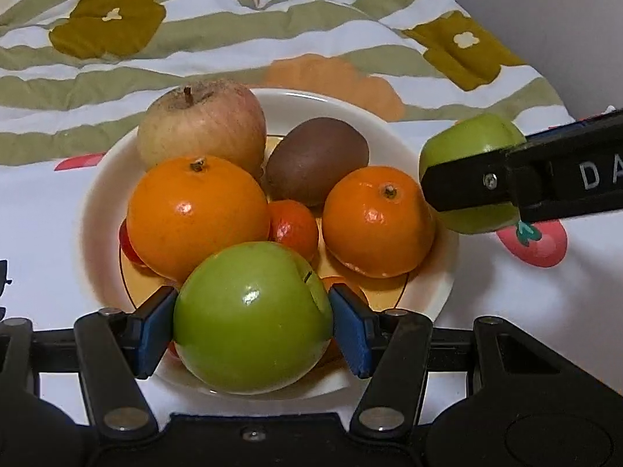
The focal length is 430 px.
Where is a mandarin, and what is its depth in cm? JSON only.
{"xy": [377, 222], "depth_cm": 19.3}
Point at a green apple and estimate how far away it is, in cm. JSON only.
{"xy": [252, 313], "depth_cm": 12.0}
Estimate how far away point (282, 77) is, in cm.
65.3
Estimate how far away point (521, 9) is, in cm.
86.1
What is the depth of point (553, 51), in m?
0.79
